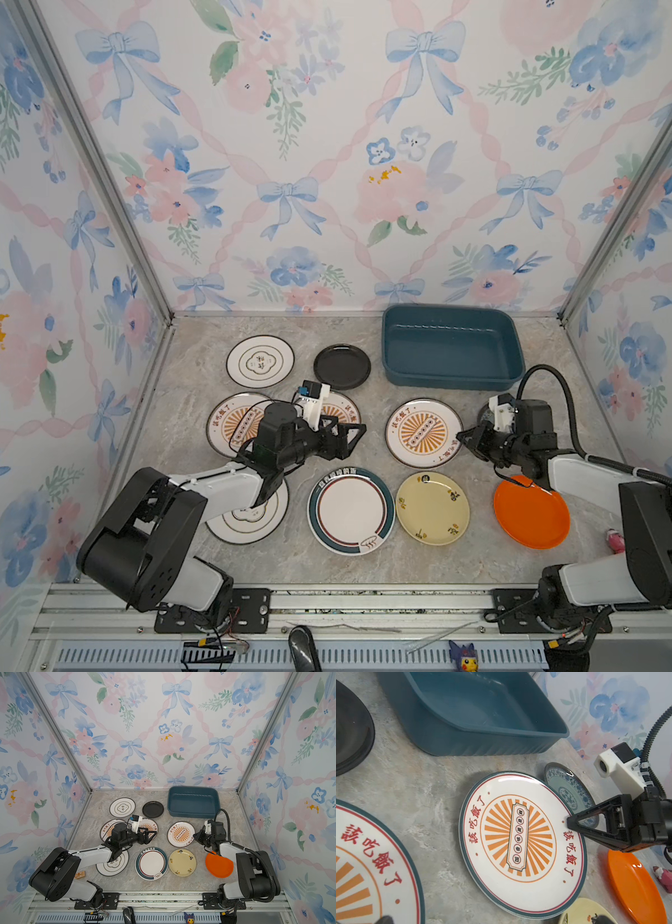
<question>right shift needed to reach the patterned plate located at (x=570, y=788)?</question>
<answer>yep</answer>
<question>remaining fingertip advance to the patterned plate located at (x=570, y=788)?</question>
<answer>around 37.1 centimeters</answer>
